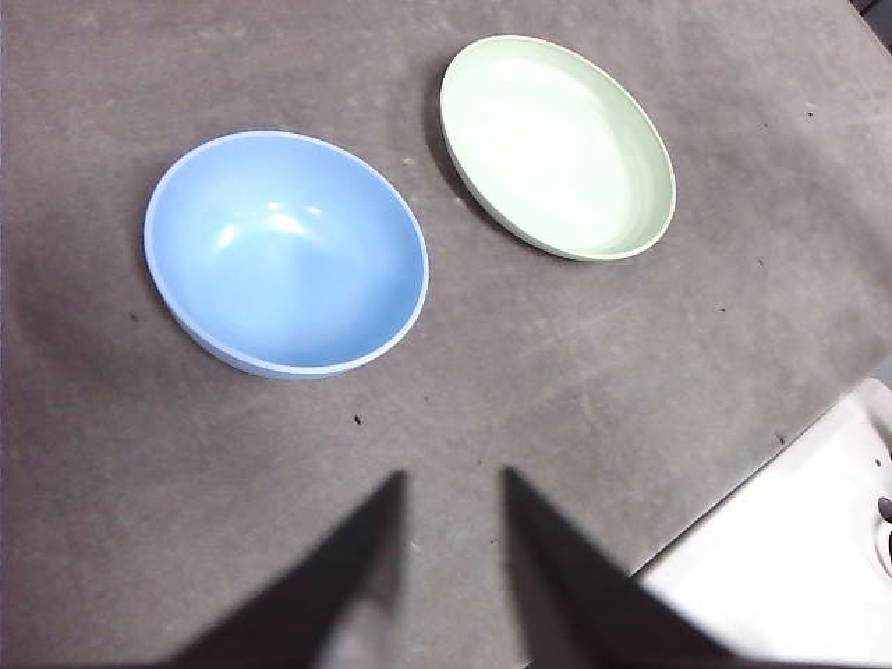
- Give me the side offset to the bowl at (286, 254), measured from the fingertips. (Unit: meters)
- Close to 0.096 m to the left.
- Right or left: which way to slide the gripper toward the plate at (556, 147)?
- Right, judging by the image.
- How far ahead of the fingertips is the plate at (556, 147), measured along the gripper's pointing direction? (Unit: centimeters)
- 40.9 cm along the approach axis.
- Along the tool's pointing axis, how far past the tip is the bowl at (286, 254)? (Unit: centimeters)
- 24.3 cm.
